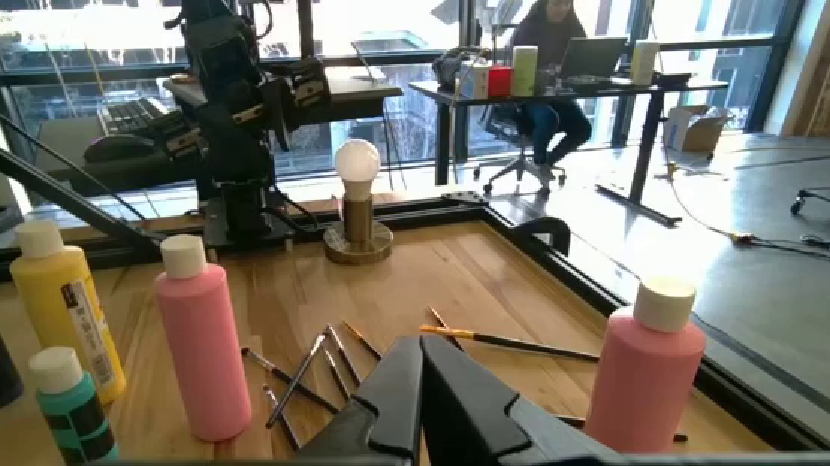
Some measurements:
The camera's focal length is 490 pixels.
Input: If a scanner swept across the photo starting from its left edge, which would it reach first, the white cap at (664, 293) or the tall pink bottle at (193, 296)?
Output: the tall pink bottle
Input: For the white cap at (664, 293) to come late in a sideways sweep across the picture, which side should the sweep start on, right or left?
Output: left
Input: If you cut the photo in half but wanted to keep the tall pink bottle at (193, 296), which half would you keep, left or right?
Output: left
